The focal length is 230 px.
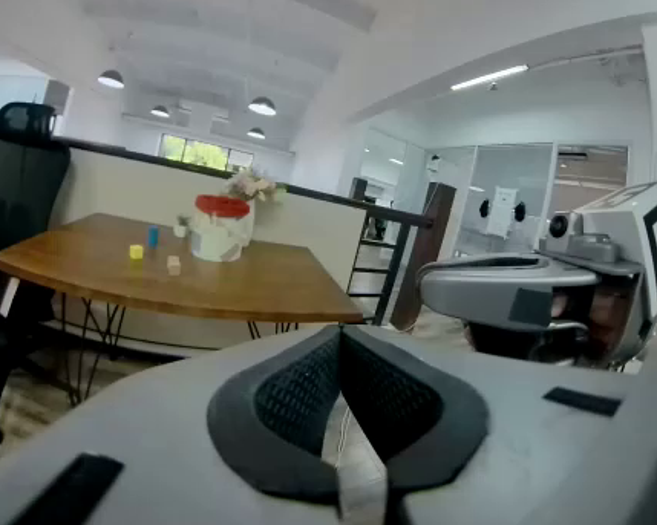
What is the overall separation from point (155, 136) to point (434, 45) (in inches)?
247.89

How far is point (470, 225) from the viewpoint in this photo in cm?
320.6

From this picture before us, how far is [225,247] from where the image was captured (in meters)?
0.731

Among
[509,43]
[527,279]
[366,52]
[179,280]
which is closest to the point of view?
[527,279]

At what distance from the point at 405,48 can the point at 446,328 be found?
296.5cm

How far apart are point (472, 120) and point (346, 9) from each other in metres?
2.605

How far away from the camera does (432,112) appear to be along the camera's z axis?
11.172 feet

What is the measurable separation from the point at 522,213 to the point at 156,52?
7.127m

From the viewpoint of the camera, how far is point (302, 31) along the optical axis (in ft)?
8.362

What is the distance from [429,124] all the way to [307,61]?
2696 millimetres

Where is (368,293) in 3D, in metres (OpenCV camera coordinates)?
(0.270, 0.214, 1.590)

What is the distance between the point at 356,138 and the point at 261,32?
251.9cm

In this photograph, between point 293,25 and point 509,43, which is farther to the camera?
point 293,25

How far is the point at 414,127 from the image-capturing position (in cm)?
366.9

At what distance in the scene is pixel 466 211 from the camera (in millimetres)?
3273

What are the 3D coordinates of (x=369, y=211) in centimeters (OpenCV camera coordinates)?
(23.1, -27.8, 124.8)

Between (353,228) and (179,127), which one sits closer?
(353,228)

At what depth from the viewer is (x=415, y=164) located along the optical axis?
4.005m

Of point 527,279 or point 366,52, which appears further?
point 366,52

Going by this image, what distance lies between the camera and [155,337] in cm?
100.5

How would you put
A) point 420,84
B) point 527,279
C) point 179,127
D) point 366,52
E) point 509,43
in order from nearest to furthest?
point 527,279
point 509,43
point 420,84
point 366,52
point 179,127

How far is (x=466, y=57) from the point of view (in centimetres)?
104.6

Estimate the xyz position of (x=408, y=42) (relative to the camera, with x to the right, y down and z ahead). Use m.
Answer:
(0.815, -2.219, 1.604)
